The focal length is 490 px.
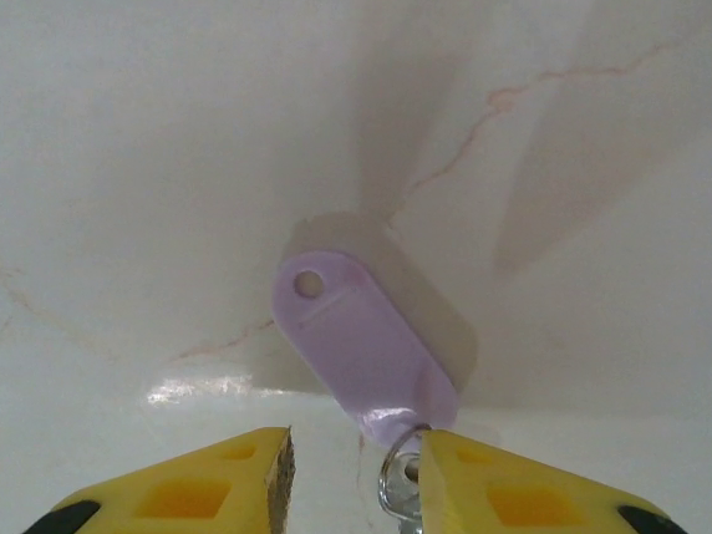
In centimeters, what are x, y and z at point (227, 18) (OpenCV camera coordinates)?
(-2.3, -4.4, 8.7)

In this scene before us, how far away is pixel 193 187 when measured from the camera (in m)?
0.096

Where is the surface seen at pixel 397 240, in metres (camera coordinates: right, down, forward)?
(0.008, -0.005, 0.096)

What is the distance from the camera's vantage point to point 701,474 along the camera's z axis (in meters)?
0.105

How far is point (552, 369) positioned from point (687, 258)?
0.033 m

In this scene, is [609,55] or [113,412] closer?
[609,55]

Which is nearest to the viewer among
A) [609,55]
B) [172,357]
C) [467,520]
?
[467,520]

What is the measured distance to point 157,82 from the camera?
0.091 m

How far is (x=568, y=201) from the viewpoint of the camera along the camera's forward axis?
0.300 ft

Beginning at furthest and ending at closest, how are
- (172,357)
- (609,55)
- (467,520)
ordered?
(172,357) > (609,55) > (467,520)

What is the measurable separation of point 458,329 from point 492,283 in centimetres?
1.2

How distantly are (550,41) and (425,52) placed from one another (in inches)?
0.84

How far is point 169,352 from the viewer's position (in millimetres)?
107

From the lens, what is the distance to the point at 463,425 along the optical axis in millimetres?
106

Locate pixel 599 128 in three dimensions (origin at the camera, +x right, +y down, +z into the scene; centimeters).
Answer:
(4.3, -2.5, 8.8)

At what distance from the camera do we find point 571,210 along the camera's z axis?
0.301 feet

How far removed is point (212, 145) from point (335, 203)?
2.6cm

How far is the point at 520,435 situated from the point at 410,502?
29 mm

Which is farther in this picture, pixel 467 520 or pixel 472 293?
pixel 472 293

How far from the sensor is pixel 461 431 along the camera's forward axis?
107 millimetres

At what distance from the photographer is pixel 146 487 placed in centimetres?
6.7

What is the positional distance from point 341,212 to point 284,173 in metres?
0.013

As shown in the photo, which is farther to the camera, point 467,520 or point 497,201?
point 497,201
